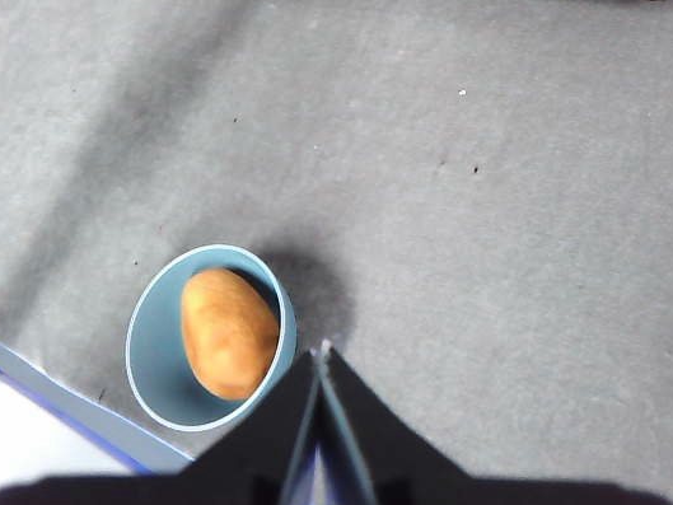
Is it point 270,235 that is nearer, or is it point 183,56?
point 270,235

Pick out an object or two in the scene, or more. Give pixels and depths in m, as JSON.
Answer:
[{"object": "bowl", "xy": [210, 338], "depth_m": 0.358}]

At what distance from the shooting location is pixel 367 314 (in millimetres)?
390

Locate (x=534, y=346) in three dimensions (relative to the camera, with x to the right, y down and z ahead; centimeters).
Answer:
(11.7, 5.6, 34.2)

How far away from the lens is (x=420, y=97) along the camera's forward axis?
43.0 centimetres

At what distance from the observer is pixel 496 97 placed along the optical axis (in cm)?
40.5

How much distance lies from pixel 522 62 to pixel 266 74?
8.40 inches

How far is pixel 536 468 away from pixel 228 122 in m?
0.357

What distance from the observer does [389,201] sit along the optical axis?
0.412m

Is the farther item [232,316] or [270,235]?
[270,235]

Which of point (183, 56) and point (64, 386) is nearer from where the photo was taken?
point (64, 386)

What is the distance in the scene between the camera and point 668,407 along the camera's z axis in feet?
1.009

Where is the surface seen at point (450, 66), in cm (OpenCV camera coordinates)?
(8.5, -13.8, 42.8)

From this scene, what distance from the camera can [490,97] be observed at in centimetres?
40.7

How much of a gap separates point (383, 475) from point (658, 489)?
0.284 m

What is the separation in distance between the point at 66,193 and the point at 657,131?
0.495 m

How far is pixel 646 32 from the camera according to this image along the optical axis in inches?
14.87

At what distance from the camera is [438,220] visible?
1.288 ft
